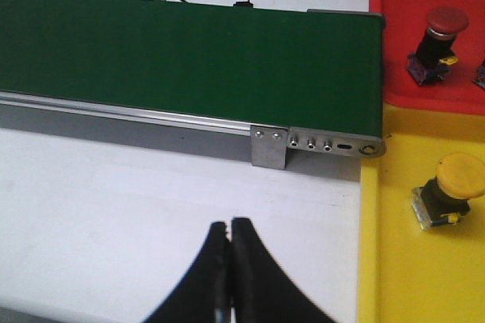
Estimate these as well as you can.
Suppose you trimmed away the right half of the picture. Would most of the yellow button at pixel (x=461, y=172) remain?
no
Compared with the spot now at the image centre, does the yellow tray at pixel (x=422, y=277) slip out of the picture earlier or later when the camera turns left?
earlier
If objects were handed over in order from the top of the image to the bottom, which of the yellow button at pixel (x=461, y=172) or the red button at pixel (x=447, y=20) would be handed over last?
the yellow button
